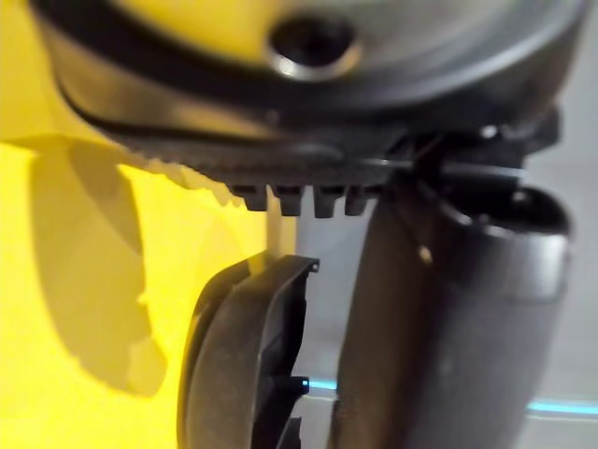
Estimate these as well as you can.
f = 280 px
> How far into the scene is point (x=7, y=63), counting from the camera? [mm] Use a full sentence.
In camera coordinates, point (x=7, y=63) has a depth of 79 mm.
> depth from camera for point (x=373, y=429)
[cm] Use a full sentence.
The camera is separated from point (x=373, y=429) by 6.0 cm.
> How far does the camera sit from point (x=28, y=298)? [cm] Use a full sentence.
Measured from the camera, point (x=28, y=298) is 9.1 cm away.
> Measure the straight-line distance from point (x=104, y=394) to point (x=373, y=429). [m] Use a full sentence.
The distance of point (x=104, y=394) from point (x=373, y=429) is about 0.119 m.
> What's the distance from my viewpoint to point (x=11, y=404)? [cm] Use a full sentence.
The range from the camera to point (x=11, y=404) is 8.5 cm.
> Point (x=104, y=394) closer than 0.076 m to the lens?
no
